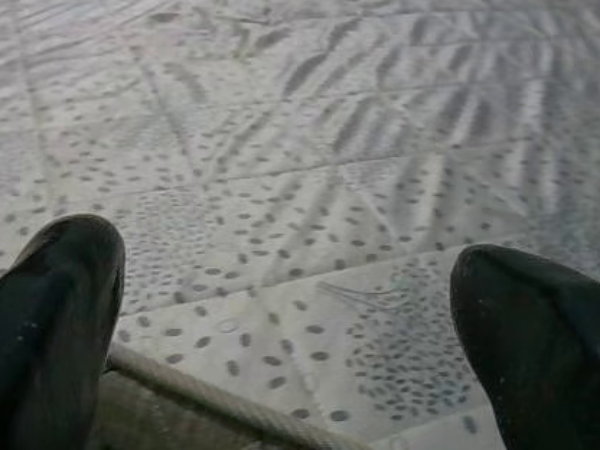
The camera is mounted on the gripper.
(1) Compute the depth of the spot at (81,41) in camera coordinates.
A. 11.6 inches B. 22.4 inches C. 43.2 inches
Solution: B
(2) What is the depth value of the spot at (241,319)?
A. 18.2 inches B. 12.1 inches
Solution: B
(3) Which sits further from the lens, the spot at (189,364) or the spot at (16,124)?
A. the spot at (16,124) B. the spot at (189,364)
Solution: A
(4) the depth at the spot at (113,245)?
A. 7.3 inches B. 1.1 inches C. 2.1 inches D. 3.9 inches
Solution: D
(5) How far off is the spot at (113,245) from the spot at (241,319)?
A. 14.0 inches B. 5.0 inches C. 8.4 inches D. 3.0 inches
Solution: C
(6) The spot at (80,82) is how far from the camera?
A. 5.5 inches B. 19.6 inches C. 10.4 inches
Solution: B
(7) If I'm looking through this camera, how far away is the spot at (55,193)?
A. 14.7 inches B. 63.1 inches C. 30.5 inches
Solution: A
